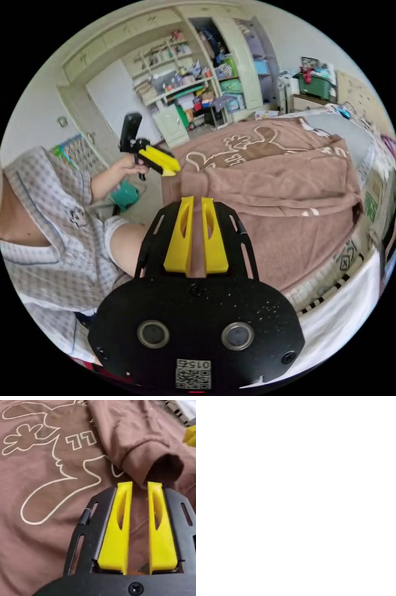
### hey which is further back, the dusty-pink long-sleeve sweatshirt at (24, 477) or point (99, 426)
Point (99, 426) is further.

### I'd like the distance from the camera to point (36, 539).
About 20.5 centimetres.

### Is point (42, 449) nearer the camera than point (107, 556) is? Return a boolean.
false

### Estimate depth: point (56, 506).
Estimated at 23.4 centimetres.

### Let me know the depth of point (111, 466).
The camera is 27.3 centimetres from point (111, 466).

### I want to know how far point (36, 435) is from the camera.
31.4 centimetres.

